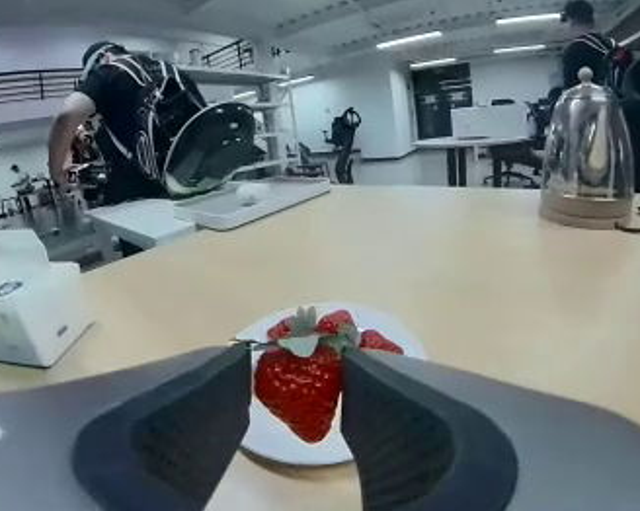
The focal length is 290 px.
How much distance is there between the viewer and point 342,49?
4.372m

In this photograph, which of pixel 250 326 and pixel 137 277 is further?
pixel 137 277

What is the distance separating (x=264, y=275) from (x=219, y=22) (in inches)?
176.54

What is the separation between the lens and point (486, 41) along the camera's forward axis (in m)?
4.010

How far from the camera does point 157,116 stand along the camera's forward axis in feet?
3.140

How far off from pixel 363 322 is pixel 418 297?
0.076 meters

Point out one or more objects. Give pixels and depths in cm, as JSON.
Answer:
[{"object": "plate", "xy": [303, 455], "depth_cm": 14.4}]

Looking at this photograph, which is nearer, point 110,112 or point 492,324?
point 492,324

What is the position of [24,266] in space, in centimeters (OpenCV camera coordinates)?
(-28.3, 2.3, 21.0)

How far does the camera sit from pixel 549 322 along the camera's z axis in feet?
0.721

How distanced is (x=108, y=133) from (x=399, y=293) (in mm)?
1309

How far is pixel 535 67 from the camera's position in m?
3.921

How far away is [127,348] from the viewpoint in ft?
0.821

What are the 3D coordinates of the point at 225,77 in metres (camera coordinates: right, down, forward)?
(-1.190, -2.235, 3.165)

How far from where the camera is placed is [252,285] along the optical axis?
0.350 meters

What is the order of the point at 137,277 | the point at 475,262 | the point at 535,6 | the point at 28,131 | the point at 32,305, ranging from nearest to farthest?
the point at 32,305
the point at 475,262
the point at 137,277
the point at 535,6
the point at 28,131

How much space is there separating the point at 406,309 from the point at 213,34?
459.3 cm

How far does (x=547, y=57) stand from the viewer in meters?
3.753
